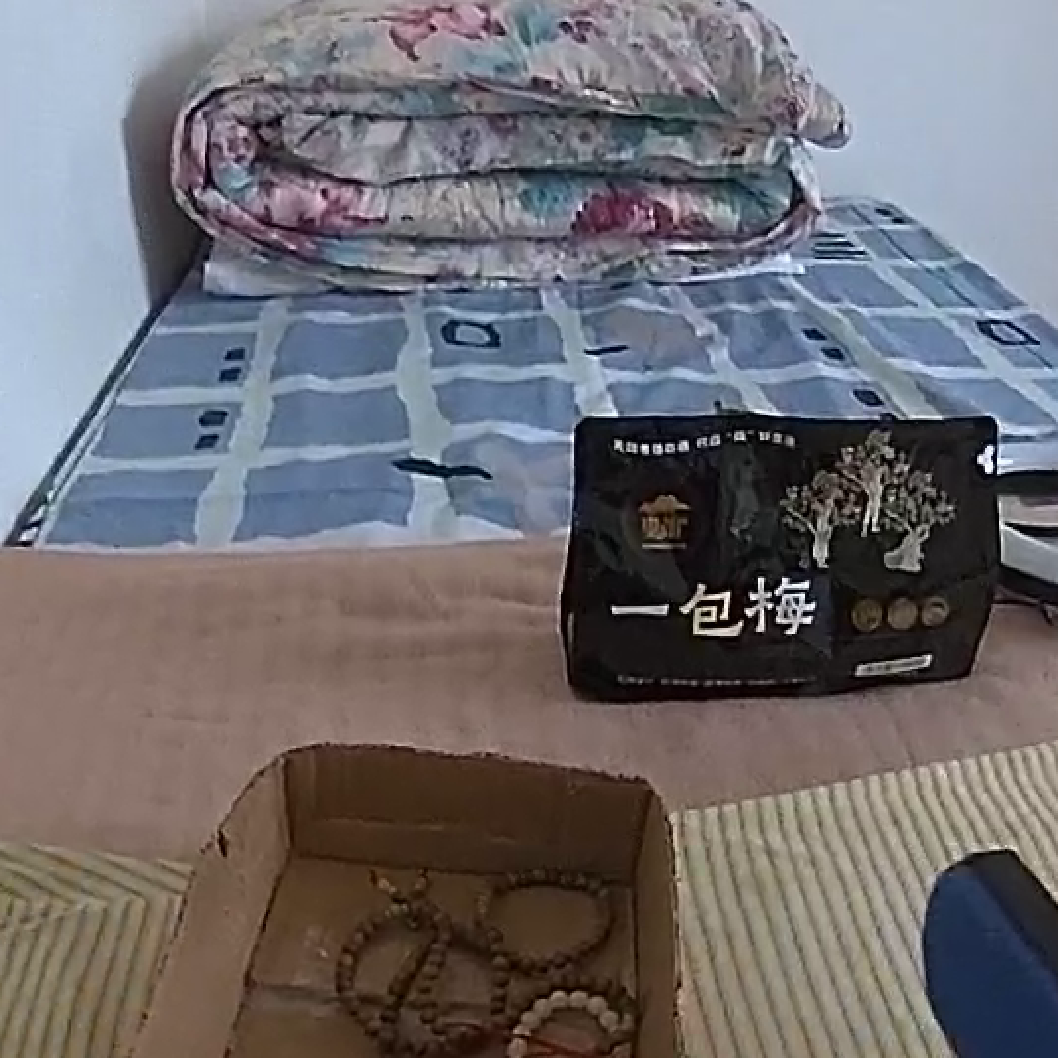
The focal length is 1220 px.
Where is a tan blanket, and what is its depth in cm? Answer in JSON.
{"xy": [222, 668], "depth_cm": 67.4}
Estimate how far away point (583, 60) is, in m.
1.213
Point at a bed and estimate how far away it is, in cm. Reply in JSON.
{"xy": [105, 648], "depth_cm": 68.6}
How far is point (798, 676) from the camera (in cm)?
62.7
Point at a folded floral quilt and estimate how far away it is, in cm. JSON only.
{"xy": [500, 135], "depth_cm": 127.6}
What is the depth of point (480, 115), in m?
1.262
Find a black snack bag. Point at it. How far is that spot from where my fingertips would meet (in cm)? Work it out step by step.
Where the fingertips would meet: pixel (422, 827), depth: about 13.1 cm
Black snack bag: pixel (766, 561), depth: about 61.6 cm
Ahead = object depth - fingertip depth = 61.6 - 13.1 = 48.5 cm
Right of the fingertips: about 17.8 cm
Down from the fingertips: about -0.8 cm
Straight-line distance = sqrt(ahead^2 + right^2 + down^2) = sqrt(48.5^2 + 17.8^2 + (-0.8)^2) = 51.7 cm
